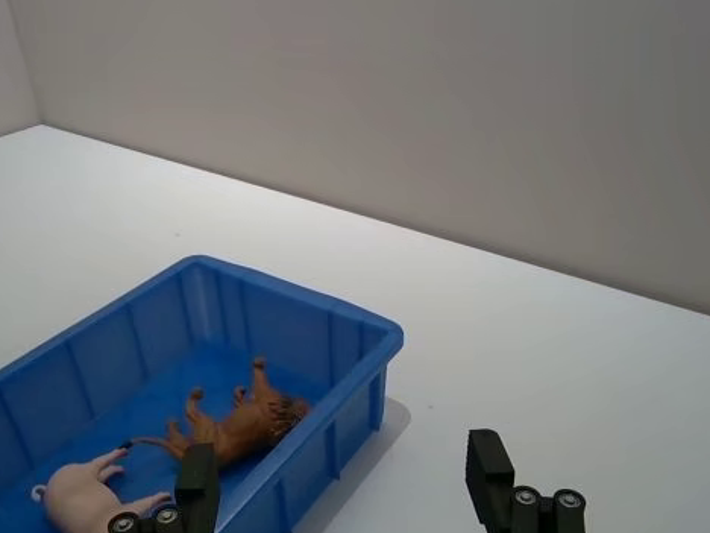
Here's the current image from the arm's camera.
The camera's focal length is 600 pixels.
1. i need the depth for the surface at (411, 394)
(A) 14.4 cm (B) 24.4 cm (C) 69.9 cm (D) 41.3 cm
(D) 41.3 cm
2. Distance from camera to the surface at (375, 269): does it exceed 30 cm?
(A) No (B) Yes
(B) Yes
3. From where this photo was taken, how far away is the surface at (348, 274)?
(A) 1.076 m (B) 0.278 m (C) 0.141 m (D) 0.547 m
(D) 0.547 m
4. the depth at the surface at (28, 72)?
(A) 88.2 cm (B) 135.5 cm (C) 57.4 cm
(A) 88.2 cm
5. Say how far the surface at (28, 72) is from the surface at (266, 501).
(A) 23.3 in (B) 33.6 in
(B) 33.6 in
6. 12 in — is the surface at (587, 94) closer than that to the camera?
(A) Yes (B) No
(B) No
